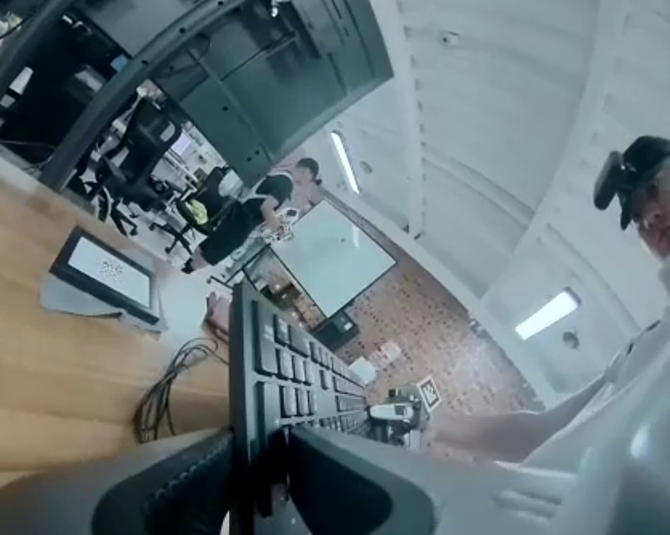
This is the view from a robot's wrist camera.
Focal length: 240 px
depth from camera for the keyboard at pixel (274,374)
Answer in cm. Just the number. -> 9.8
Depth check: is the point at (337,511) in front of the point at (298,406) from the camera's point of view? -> yep
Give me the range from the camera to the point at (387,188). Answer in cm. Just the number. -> 387.7
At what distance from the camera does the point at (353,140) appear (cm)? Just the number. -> 366.4
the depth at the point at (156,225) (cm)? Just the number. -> 216.2
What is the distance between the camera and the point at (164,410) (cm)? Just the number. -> 17.7
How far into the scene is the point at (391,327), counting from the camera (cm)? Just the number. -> 329.2
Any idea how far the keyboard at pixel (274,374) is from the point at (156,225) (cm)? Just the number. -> 282.9
